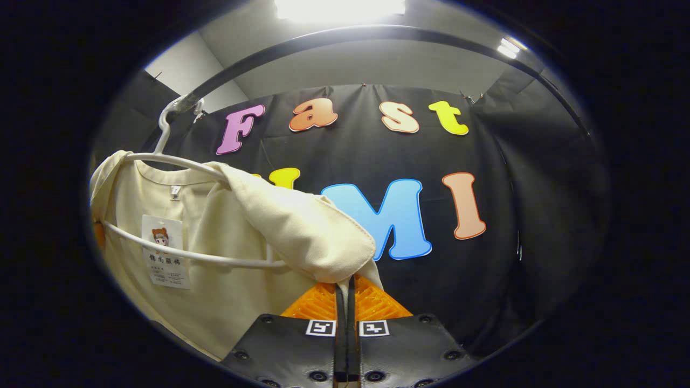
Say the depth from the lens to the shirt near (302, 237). The shirt near (302, 237) sits about 12.0 centimeters away.
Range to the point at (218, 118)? It's 76.7 centimeters away.
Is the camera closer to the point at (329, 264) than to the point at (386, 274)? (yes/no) Yes.
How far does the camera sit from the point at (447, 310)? Looks like 43.8 centimeters.
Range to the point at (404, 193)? It's 56.3 centimeters away.
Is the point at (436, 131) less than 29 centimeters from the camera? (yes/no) No.
